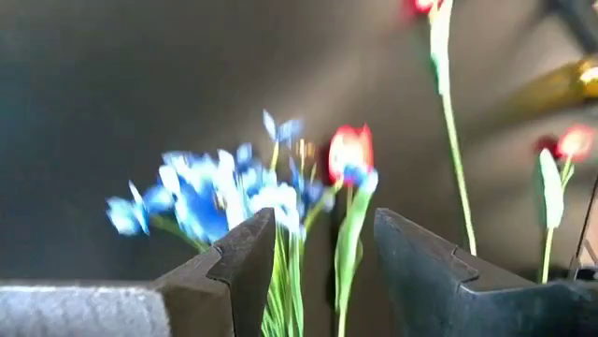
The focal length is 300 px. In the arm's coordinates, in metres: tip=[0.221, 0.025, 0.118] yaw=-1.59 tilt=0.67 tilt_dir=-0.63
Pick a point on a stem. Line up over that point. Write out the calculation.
Stem: pixel (551, 229)
Spot straight below the gripper: (242, 227)
Offset right in the image ≈ 0.422 m
Offset up in the image ≈ -0.004 m
Image right, in the arm's axes = (cos(yaw), sin(yaw)) = (cos(-1.59), sin(-1.59)) = (-0.019, -1.000)
Image up, in the arm's axes = (-sin(yaw), cos(yaw)) = (1.000, -0.019)
Move = offset right × image right + offset up × image up = 0.422 × (-0.019, -1.000) + (-0.004) × (1.000, -0.019) = (-0.012, -0.422) m
Goal = tip + move = (0.221, 0.025) + (-0.012, -0.422) = (0.209, -0.397) m
Length of the move = √((-0.012)² + (-0.422)²) = 0.422 m
Lined up before moving (within 0.02 m)? 0.422 ≥ 0.02, so no
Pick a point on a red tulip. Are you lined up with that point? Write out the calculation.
Red tulip: pixel (351, 153)
Spot straight below the gripper: (242, 227)
Offset right in the image ≈ 0.081 m
Offset up in the image ≈ 0.059 m
Image right, in the arm's axes = (cos(yaw), sin(yaw)) = (cos(-1.59), sin(-1.59)) = (-0.019, -1.000)
Image up, in the arm's axes = (-sin(yaw), cos(yaw)) = (1.000, -0.019)
Move = offset right × image right + offset up × image up = 0.081 × (-0.019, -1.000) + 0.059 × (1.000, -0.019) = (0.057, -0.082) m
Goal = tip + move = (0.221, 0.025) + (0.057, -0.082) = (0.278, -0.057) m
Length of the move = √(0.057² + (-0.082)²) = 0.100 m
Lined up (within 0.02 m)? 0.100 ≥ 0.02, so no
